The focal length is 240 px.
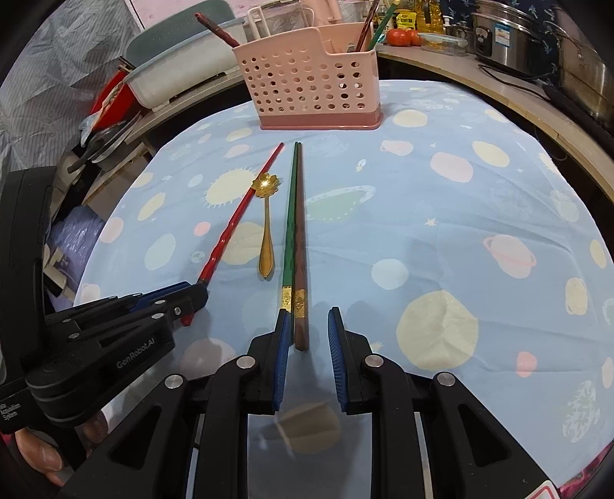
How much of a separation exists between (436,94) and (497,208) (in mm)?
314

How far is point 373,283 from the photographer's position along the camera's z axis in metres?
0.152

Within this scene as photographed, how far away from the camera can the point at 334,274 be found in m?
0.162

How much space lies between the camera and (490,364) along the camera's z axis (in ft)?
0.332

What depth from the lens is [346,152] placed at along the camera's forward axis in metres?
0.241

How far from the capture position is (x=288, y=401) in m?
0.120

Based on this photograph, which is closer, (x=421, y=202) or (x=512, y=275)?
(x=512, y=275)

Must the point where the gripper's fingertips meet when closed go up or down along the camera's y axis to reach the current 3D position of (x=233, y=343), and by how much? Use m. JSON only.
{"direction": "down", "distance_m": 0.021}

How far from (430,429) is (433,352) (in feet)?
0.230

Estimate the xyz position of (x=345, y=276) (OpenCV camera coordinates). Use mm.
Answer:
(24, 12, 159)

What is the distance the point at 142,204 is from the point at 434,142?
0.410 metres

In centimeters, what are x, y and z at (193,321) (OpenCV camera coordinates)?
(-8.8, 4.9, 16.4)

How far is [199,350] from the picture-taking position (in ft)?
0.491

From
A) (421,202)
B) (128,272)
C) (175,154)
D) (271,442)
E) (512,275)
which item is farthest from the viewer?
(175,154)

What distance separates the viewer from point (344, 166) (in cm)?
22.7

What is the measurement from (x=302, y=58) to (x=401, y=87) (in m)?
0.258

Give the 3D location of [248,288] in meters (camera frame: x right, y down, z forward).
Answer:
(-0.044, 0.022, 0.171)

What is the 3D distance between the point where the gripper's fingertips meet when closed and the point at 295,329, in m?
0.016

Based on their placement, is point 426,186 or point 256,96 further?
point 256,96

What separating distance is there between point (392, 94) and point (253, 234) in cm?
35.9

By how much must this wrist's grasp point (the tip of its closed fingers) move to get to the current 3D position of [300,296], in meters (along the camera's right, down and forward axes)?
(-0.006, -0.012, 0.024)

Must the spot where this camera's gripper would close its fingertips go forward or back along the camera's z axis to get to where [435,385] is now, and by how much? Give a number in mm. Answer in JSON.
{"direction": "back", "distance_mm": 67}

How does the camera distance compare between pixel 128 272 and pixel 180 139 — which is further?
pixel 180 139

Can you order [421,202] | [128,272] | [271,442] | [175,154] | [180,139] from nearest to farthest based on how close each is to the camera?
[271,442] < [421,202] < [128,272] < [175,154] < [180,139]

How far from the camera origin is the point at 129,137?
0.458m

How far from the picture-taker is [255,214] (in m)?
0.215

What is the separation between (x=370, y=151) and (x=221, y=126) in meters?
0.312
